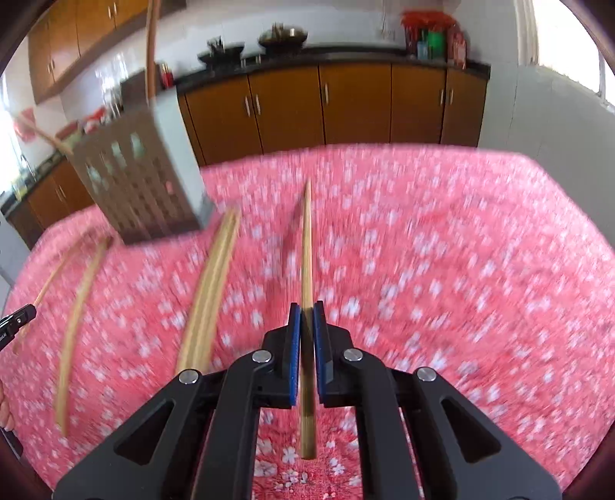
Give me the depth of the spot at pixel [158, 310].
=> approx. 172 millimeters
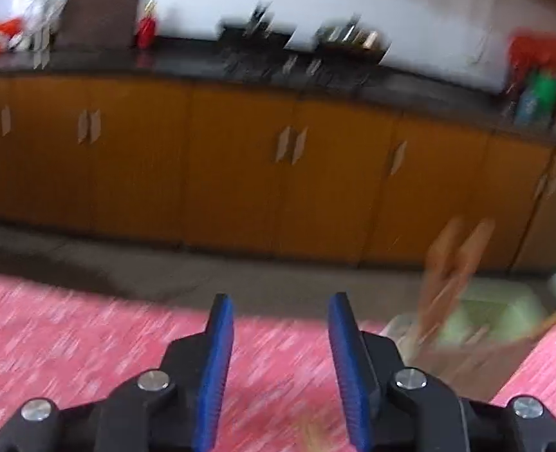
Give me the depth of the spot at pixel [372, 72].
=> approx. 1787 millimeters
